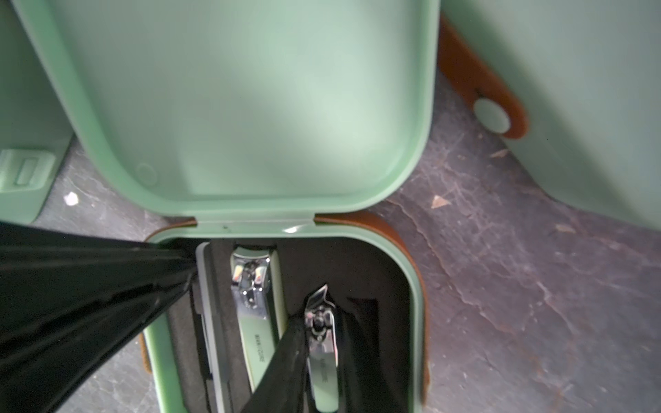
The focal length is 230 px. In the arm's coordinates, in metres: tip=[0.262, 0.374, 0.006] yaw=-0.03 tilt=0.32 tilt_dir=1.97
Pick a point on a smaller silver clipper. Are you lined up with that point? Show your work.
Smaller silver clipper: at (322, 343)
Going straight down, the gripper lands at: (326, 333)
Offset right in the picture ~ -0.001 m
Offset up in the picture ~ 0.001 m
Picture right, in the arm's axes = (cos(yaw), sin(yaw)) = (cos(-0.03), sin(-0.03)) = (1.000, -0.030)
Picture up, in the arm's axes = (-sin(yaw), cos(yaw)) = (0.030, 1.000)
Move = offset right * picture right + offset up * picture up = -0.001 * (1.000, -0.030) + 0.001 * (0.030, 1.000) = (-0.001, 0.001) m
Target = tip + move = (0.262, 0.374) + (-0.001, 0.001) = (0.261, 0.375) m
Length of the move = sqrt((-0.001)**2 + 0.001**2) = 0.001 m
Lined up (within 0.02 m)? 0.001 < 0.02, so yes
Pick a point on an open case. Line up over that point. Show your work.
Open case: at (250, 107)
Going straight down, the gripper lands at: (326, 333)
Offset right in the picture ~ -0.022 m
Offset up in the picture ~ 0.080 m
Picture right, in the arm's axes = (cos(yaw), sin(yaw)) = (cos(-0.03), sin(-0.03)) = (1.000, -0.030)
Picture up, in the arm's axes = (-sin(yaw), cos(yaw)) = (0.030, 1.000)
Move = offset right * picture right + offset up * picture up = -0.022 * (1.000, -0.030) + 0.080 * (0.030, 1.000) = (-0.020, 0.081) m
Target = tip + move = (0.262, 0.374) + (-0.020, 0.081) = (0.242, 0.455) m
Length of the move = sqrt((-0.020)**2 + 0.081**2) = 0.083 m
Lined up to begin with (within 0.02 m)? 0.083 >= 0.02, so no
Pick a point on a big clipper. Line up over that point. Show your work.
Big clipper: at (255, 315)
Going straight down, the gripper lands at: (326, 333)
Offset right in the picture ~ -0.026 m
Offset up in the picture ~ 0.011 m
Picture right, in the arm's axes = (cos(yaw), sin(yaw)) = (cos(-0.03), sin(-0.03)) = (1.000, -0.030)
Picture up, in the arm's axes = (-sin(yaw), cos(yaw)) = (0.030, 1.000)
Move = offset right * picture right + offset up * picture up = -0.026 * (1.000, -0.030) + 0.011 * (0.030, 1.000) = (-0.026, 0.012) m
Target = tip + move = (0.262, 0.374) + (-0.026, 0.012) = (0.236, 0.386) m
Length of the move = sqrt((-0.026)**2 + 0.012**2) = 0.029 m
Lined up to begin with (within 0.02 m)? 0.029 >= 0.02, so no
